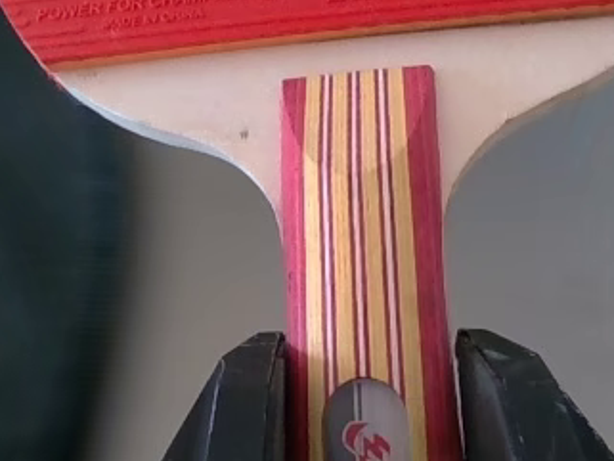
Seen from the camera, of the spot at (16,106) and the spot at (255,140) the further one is the spot at (16,106).
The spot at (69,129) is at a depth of 20 cm.
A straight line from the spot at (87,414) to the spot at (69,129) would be 8 cm long.
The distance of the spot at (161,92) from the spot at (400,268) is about 5 cm.
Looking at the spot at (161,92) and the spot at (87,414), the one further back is the spot at (87,414).
